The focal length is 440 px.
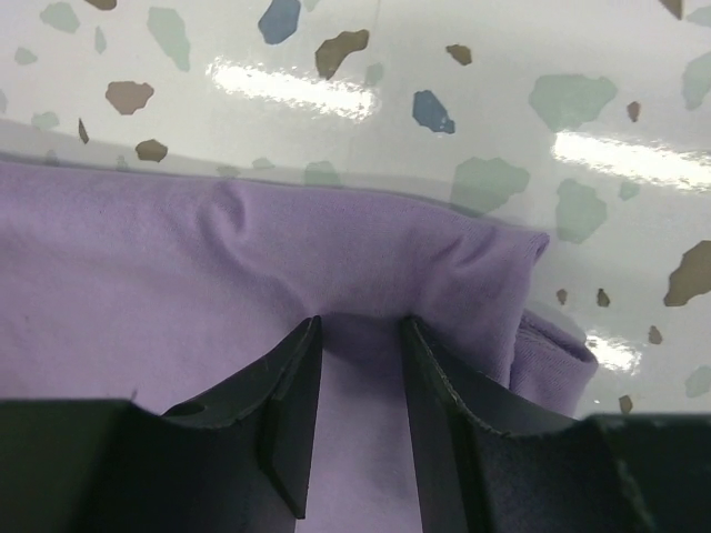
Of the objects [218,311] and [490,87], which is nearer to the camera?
[490,87]

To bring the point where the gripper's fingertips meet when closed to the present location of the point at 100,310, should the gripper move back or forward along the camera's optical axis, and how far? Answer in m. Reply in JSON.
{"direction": "forward", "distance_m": 0.025}

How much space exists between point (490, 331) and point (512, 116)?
64 mm

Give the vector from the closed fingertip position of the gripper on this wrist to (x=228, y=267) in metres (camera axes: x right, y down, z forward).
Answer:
(-0.046, -0.020, 0.003)

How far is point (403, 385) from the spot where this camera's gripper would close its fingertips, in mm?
26

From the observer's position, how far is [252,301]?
0.511 feet

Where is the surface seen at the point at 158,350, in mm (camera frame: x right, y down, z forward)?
(-82, 31, 173)

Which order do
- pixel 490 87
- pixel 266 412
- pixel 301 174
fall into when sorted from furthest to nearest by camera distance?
pixel 301 174, pixel 490 87, pixel 266 412

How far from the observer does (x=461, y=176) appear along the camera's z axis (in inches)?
5.35

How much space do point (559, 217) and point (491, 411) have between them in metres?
0.08

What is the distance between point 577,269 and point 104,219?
0.16 metres

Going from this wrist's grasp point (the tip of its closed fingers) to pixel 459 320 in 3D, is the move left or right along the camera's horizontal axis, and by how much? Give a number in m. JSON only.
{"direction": "right", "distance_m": 0.031}

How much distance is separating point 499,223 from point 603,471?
0.370 ft

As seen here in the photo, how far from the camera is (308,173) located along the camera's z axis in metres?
0.15

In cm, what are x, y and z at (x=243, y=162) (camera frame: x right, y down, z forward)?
(-4.3, -3.9, 15.4)

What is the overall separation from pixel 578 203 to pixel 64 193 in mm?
176

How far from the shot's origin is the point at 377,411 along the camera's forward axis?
0.514 ft

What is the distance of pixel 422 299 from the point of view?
139 mm

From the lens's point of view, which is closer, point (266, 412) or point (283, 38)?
point (266, 412)

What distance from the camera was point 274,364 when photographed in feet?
0.32

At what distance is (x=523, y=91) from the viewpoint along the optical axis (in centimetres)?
12.5

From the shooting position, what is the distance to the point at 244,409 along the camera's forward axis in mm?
72

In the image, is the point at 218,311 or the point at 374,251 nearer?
the point at 374,251

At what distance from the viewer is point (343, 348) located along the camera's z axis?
15.3cm

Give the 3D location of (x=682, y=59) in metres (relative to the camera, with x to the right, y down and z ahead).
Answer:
(0.083, -0.056, 0.113)

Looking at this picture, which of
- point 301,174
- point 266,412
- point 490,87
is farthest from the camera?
point 301,174

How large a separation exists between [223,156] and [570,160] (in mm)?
114
